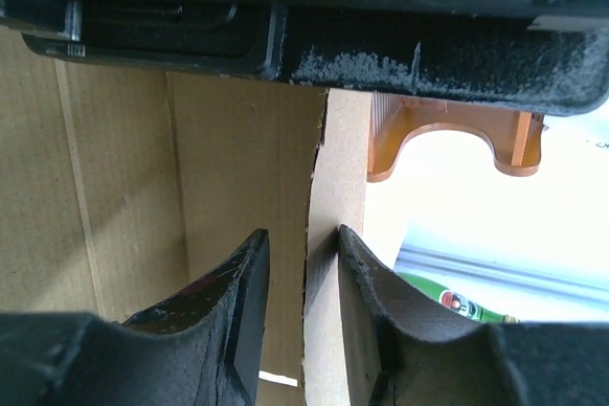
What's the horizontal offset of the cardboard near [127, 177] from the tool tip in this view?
72 millimetres left
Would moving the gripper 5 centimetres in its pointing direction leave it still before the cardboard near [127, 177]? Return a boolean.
false
